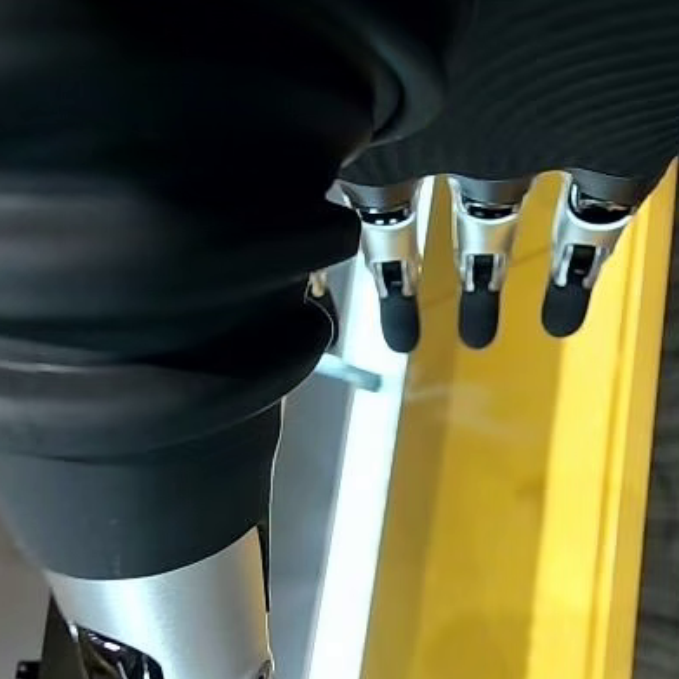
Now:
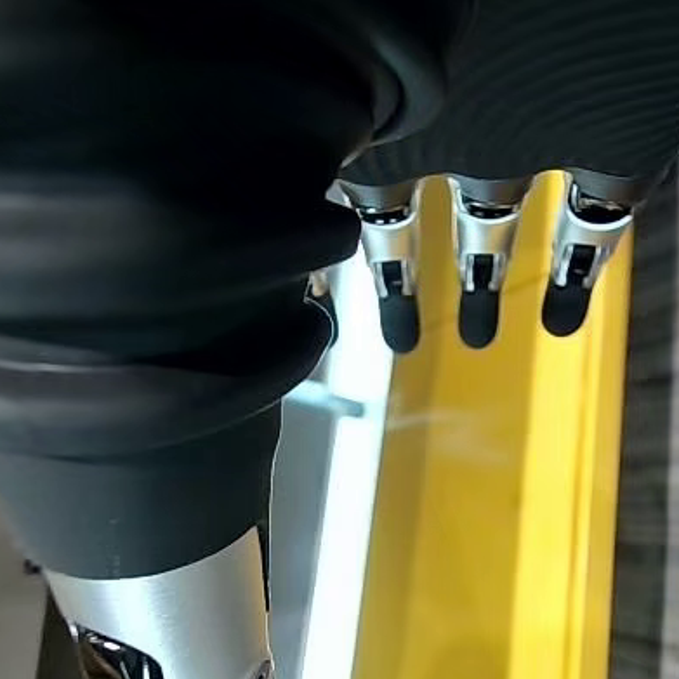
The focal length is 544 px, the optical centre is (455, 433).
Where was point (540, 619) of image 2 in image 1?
[563, 593]
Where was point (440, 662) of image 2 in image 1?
[456, 634]
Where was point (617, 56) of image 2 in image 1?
on the gripper
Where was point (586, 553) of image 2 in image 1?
[614, 525]
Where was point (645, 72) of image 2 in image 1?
on the gripper
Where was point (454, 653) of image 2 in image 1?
[471, 626]
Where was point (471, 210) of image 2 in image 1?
on the gripper
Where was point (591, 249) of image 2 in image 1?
on the gripper
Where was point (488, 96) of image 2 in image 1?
on the gripper
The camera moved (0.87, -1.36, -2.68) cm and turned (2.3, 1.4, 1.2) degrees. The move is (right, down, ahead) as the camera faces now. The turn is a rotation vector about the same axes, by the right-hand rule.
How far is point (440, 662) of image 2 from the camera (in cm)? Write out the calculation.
In image 1: (456, 634)
Lens distortion: small
Without the rotation = (456, 634) rotated by (-2.3, -1.4, -1.2) degrees = (447, 659)
Parallax in x = 447 - 440 = 7 px, too small to triangulate
Depth ≈ 64.5 cm
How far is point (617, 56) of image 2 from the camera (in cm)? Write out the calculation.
In image 1: it moves with the camera, so can't triangulate
Depth ≈ 7.5 cm
